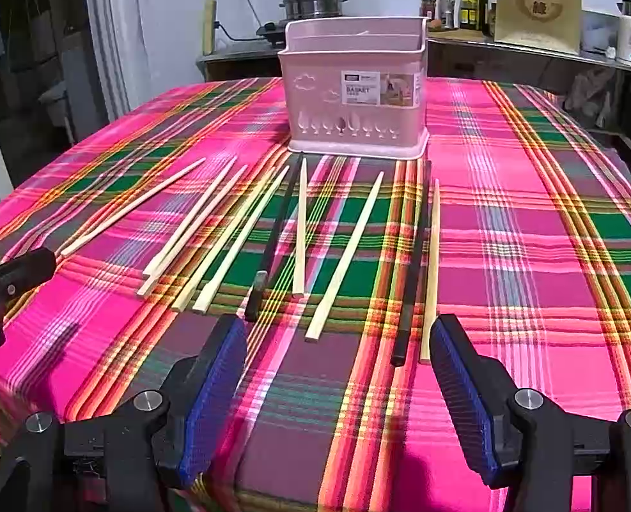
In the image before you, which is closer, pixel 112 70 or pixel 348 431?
pixel 348 431

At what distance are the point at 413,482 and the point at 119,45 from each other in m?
1.449

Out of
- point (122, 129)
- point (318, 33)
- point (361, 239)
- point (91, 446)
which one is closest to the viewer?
point (91, 446)

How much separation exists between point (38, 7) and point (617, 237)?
3.445 m

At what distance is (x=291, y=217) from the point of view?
1.015ft

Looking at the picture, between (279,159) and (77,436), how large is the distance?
1.175 ft

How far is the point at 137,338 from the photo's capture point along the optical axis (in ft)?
0.712

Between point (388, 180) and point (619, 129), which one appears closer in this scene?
point (388, 180)

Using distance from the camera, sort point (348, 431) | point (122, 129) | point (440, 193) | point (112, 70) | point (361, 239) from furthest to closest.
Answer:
point (112, 70) > point (122, 129) > point (440, 193) > point (361, 239) > point (348, 431)

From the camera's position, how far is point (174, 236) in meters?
0.302

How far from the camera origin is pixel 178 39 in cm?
125.0

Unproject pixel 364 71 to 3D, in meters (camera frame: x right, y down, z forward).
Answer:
(0.045, -0.172, 0.339)

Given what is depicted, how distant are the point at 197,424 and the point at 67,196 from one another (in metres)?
0.427

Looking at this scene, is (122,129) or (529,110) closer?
(529,110)

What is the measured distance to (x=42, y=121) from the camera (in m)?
2.415

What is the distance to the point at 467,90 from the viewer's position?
595 millimetres

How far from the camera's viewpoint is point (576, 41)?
0.922 metres

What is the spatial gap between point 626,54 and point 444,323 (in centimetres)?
142.0

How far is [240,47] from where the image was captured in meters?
1.410

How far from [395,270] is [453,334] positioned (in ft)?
0.475

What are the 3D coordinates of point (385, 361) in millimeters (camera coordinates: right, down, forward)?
(34, 54, 192)

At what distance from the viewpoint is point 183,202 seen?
1.142 ft

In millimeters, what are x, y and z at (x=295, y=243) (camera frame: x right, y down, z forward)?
(-14, -9, 280)
